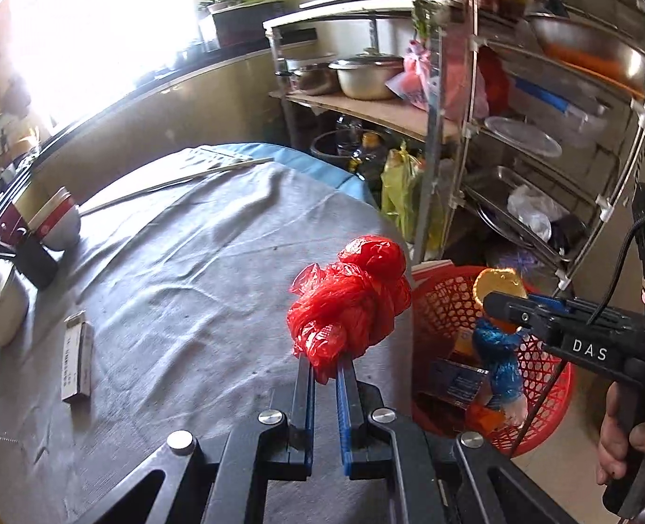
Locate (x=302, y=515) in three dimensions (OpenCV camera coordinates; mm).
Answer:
(-14, 183, 148)

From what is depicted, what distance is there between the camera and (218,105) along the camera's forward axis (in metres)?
1.320

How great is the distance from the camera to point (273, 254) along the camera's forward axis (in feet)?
1.075

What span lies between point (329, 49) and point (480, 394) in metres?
1.686

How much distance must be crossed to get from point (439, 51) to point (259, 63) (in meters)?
1.269

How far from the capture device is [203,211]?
0.415m

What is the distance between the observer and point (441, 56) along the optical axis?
388 mm

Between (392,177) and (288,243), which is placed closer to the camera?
(288,243)

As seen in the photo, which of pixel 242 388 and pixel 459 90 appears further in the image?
pixel 459 90

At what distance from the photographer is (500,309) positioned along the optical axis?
171 mm

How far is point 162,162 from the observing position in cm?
59.8

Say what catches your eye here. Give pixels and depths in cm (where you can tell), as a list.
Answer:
- long rod (228, 167): 48.8 cm
- crumpled red plastic bag (350, 298): 12.7 cm
- flat box (77, 364)
- round table (208, 265): 33.1 cm

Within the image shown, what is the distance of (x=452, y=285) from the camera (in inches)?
13.98

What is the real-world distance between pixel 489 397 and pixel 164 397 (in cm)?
36.3

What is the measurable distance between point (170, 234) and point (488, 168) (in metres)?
0.726

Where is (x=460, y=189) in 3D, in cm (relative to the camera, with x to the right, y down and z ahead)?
(31.6, -17.3, 59.8)

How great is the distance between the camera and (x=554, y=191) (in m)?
0.641
